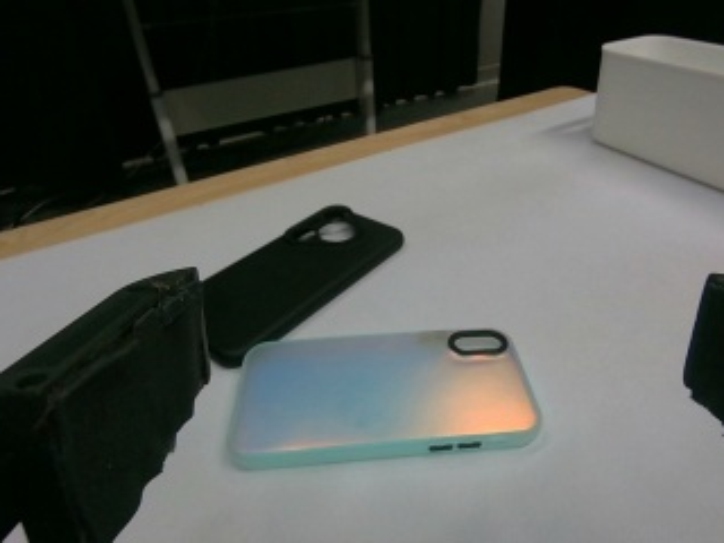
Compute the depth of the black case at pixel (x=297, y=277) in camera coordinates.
Maybe 32.9 centimetres.
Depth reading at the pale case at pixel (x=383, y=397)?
24.4 centimetres or so.
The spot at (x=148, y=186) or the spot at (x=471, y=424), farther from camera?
The spot at (x=148, y=186) is further away.
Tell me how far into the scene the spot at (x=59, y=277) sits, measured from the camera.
Close to 36.3 centimetres.
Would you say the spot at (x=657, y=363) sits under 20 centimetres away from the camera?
Nope.
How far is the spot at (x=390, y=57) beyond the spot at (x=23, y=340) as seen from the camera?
211.4 centimetres more distance.
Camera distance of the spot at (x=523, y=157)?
48.8 centimetres.
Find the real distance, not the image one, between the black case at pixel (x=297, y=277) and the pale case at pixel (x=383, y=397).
About 11.6 centimetres apart.
